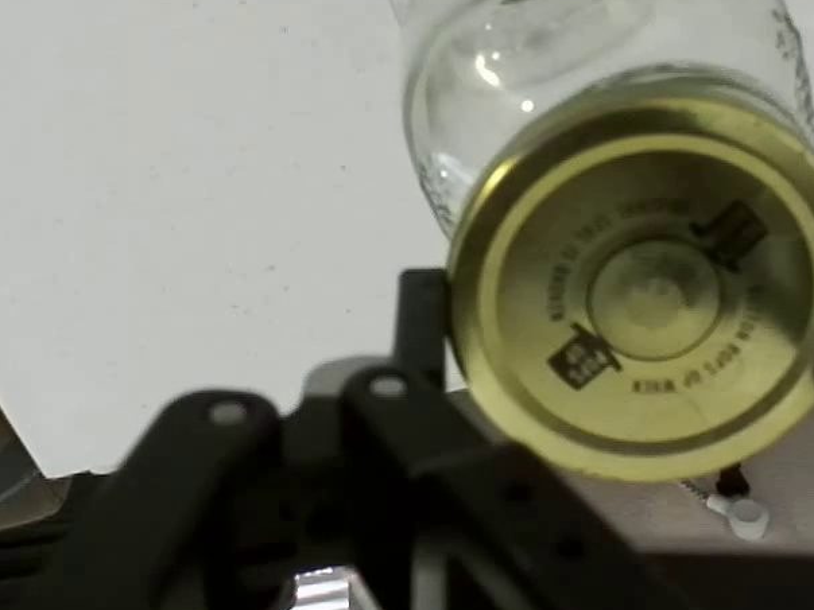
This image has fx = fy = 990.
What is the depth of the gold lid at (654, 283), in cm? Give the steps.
True size: about 6.2 cm
Endpoints: (622, 87), (687, 476)
Size in the image = sqrt((687 - 622)^2 + (476 - 87)^2) = 394 px
Depth = focal length * true size / size in the image = 990 * 6.2 / 394 = 15.6 cm
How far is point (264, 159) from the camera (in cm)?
34.8
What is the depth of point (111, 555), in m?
0.09
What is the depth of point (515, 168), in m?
0.15
